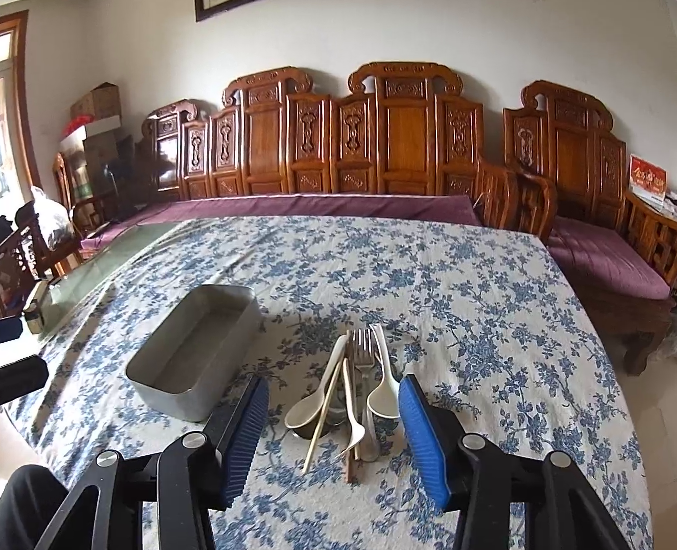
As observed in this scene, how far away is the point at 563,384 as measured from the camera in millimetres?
302

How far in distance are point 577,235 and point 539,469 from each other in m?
1.217

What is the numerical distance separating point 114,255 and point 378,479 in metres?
0.954

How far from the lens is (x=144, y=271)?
2.125 ft

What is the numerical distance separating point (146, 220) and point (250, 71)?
98.3 cm

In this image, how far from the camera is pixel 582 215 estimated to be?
1.092 meters

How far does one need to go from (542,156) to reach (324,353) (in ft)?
4.442

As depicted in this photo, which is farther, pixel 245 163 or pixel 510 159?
pixel 245 163

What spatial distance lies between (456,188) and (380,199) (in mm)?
356

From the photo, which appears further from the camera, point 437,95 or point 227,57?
point 227,57

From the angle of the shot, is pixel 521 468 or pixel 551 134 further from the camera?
pixel 551 134

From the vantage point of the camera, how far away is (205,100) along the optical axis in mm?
1469

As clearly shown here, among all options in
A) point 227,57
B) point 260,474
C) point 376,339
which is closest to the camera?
point 260,474

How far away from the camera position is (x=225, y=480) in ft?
0.191

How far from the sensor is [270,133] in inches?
56.12

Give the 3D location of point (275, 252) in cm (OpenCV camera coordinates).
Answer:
(-13.6, -4.9, 66.0)

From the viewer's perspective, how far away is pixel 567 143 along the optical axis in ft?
3.387

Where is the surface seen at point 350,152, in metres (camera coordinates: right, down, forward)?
(0.059, -0.572, 1.354)

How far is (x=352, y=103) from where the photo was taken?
50.48 inches

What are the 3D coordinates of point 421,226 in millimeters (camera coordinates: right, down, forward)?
(203, -122, 735)

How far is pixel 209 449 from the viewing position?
2.64 inches

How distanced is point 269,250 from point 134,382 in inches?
16.87

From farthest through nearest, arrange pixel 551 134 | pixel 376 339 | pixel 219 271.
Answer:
pixel 551 134 > pixel 219 271 > pixel 376 339
